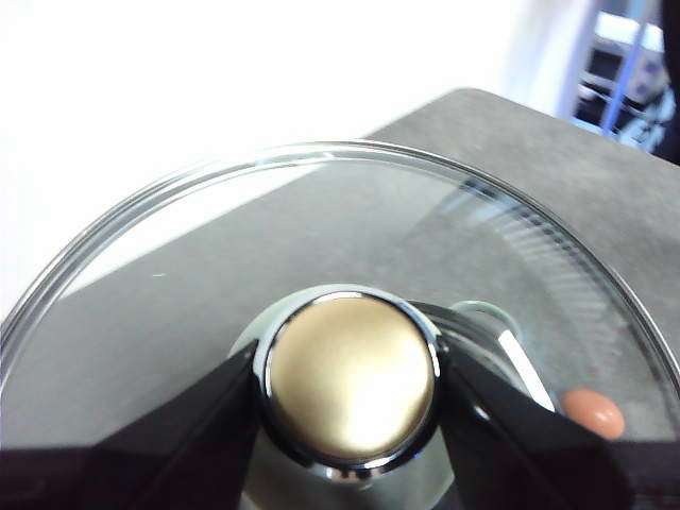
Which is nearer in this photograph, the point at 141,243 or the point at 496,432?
the point at 496,432

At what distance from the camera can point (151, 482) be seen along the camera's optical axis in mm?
69

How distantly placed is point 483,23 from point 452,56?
105mm

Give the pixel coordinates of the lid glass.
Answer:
(593, 412)

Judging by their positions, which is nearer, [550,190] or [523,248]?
[523,248]

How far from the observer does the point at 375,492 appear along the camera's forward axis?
112mm

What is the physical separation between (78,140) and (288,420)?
56.0cm

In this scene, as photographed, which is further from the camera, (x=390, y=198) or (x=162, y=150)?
(x=390, y=198)

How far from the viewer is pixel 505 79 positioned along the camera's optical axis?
115.9 cm

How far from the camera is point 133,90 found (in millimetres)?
560

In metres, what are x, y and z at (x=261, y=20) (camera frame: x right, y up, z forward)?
(-0.111, 0.305, 0.629)

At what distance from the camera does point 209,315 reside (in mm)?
580

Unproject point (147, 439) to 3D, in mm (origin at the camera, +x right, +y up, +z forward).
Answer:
(-34, -31, 81)

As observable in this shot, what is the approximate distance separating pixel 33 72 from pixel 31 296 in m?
0.42

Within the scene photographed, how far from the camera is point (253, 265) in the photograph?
639 mm

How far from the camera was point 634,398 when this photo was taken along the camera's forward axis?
50.5 centimetres

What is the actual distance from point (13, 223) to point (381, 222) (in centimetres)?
44.7

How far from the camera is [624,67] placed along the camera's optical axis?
1.11 meters
